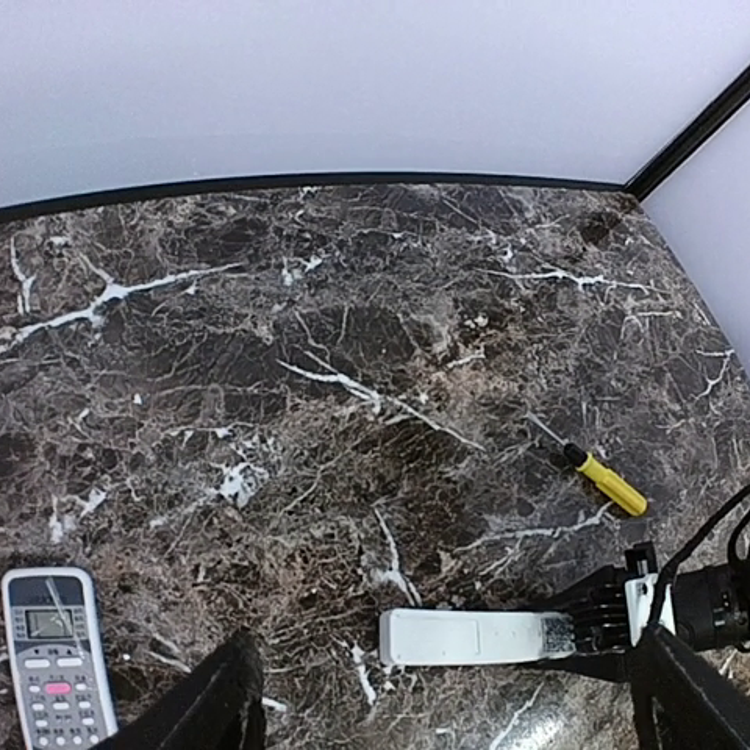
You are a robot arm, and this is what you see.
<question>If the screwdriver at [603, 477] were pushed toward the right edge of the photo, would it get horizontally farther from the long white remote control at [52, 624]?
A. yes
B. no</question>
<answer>A.</answer>
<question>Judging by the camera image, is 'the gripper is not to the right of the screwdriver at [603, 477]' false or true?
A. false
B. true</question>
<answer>B.</answer>
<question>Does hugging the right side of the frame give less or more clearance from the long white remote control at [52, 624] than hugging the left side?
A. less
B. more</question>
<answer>B.</answer>
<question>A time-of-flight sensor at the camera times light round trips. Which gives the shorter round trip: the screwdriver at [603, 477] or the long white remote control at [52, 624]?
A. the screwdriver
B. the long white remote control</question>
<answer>B.</answer>
